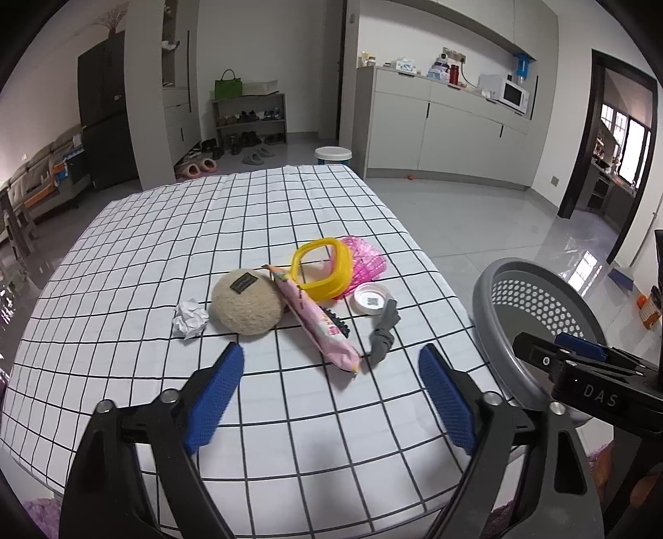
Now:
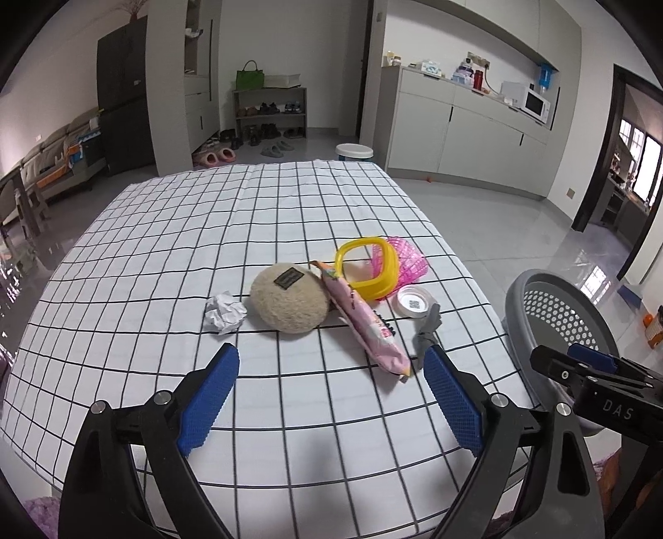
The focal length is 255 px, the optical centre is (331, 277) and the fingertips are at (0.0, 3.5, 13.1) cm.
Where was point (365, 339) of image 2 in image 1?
[315, 337]
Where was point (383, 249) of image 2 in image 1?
[336, 249]
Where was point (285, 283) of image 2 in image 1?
[240, 287]
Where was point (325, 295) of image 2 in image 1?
[277, 297]
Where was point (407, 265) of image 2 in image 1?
[364, 263]
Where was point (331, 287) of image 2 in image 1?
[282, 289]
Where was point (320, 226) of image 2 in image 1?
[284, 230]
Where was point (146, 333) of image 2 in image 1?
[123, 342]
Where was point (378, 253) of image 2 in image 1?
[333, 253]
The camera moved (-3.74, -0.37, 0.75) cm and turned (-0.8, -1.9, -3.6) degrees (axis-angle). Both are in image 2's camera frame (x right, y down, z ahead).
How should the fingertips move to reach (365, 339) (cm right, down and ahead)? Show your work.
In image 1: (315, 337)
Lens distortion: small
Without the rotation = (315, 337) rotated by (0.8, 1.9, 3.6) degrees = (320, 332)
Parallax in x = 320 - 365 = -45 px
Pixels from centre = 320 - 331 = -11 px
Depth = (focal length · move right - pixels from centre · move ahead) / parallax = (255 · (-3.74) - (-11) · 0.75) / (-45) = (-953.7 - (-8.25)) / (-45) = -945.45 / (-45) = 21.0 cm
Right of the camera = (x - centre x) · depth / focal length = (365 - 331) · 21.0 / 255 = 2.8 cm
Down from the camera = (y - centre y) · depth / focal length = (339 - 277) · 21.0 / 255 = 5.1 cm
From the fingertips = (right, down, depth) - fingertips = (2.8, 5.1, 21.0) - (0.0, 3.5, 13.1) = (2.8, 1.6, 7.9) cm
Between the fingers? no
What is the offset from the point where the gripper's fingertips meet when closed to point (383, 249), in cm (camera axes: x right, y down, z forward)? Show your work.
In image 1: (336, 249)
Lens distortion: small
Without the rotation = (336, 249) rotated by (0.8, 1.9, 3.6) degrees = (346, 246)
Parallax in x = 346 - 383 = -37 px
Pixels from centre = 346 - 331 = 15 px
Depth = (focal length · move right - pixels from centre · move ahead) / parallax = (255 · (-3.74) - 15 · 0.75) / (-37) = (-953.7 - 11.25) / (-37) = -964.95 / (-37) = 26.1 cm
Right of the camera = (x - centre x) · depth / focal length = (383 - 331) · 26.1 / 255 = 5.3 cm
Down from the camera = (y - centre y) · depth / focal length = (249 - 277) · 26.1 / 255 = -2.9 cm
From the fingertips = (right, down, depth) - fingertips = (5.3, -2.9, 26.1) - (0.0, 3.5, 13.1) = (5.3, -6.4, 13.0) cm
Between the fingers? no
